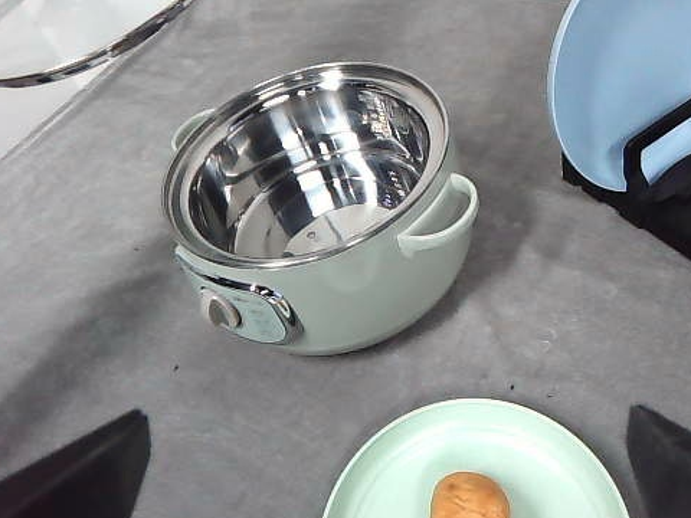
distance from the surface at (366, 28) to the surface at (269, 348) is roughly 0.510m
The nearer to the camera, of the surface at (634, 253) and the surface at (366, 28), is the surface at (634, 253).
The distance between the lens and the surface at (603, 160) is 0.549m.
